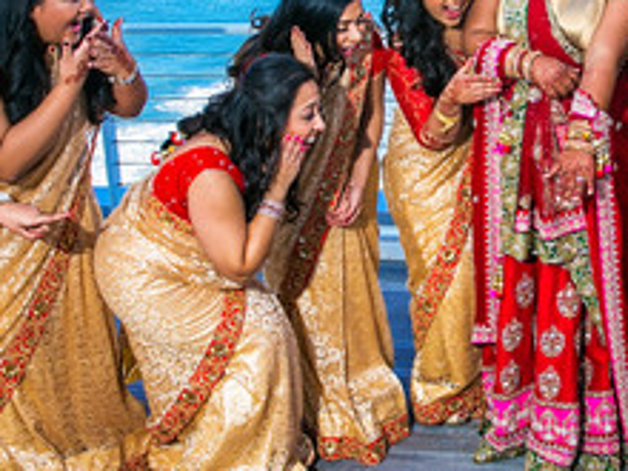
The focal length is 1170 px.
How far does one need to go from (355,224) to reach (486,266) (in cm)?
45

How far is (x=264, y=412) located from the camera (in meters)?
3.46

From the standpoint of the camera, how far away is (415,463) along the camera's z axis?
3.74 meters

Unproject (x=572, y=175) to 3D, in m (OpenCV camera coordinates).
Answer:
(0.71, -0.16, 3.21)

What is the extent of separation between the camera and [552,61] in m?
3.14

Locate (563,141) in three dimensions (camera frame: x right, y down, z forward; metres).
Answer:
(0.70, -0.26, 3.24)

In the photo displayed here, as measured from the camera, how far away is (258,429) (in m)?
3.48

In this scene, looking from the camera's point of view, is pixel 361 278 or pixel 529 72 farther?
pixel 361 278

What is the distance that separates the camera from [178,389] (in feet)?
11.4

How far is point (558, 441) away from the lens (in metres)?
3.48

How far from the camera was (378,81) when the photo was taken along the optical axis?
145 inches

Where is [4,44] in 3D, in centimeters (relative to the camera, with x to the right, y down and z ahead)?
(-82, -52, 329)

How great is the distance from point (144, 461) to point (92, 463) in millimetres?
168

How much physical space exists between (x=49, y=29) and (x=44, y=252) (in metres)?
0.65

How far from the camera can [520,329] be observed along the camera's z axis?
11.5 ft

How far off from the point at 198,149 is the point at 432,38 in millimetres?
815

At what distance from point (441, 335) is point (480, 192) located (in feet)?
1.82

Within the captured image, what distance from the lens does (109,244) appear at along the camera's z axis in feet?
11.2

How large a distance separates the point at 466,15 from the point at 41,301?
1.49 meters
